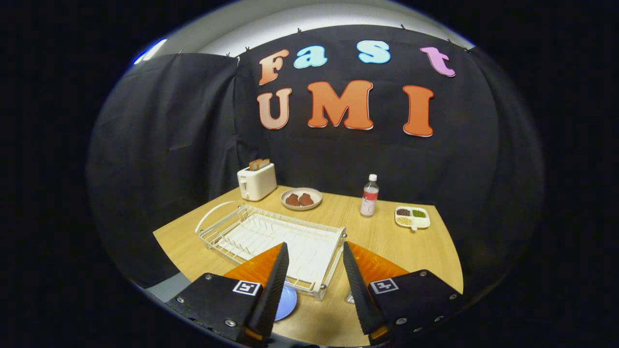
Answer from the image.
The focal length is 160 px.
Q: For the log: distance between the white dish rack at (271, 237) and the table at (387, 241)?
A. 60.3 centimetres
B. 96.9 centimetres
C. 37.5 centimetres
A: C. 37.5 centimetres
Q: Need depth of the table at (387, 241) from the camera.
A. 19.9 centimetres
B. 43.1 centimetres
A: B. 43.1 centimetres
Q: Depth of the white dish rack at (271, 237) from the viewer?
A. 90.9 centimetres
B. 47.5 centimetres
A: B. 47.5 centimetres
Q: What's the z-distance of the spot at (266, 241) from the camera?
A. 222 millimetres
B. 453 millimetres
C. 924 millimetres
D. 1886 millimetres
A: B. 453 millimetres
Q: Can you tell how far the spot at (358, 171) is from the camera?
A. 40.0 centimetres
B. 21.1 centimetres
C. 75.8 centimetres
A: C. 75.8 centimetres
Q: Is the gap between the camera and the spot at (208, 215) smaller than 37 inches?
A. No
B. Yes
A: B. Yes
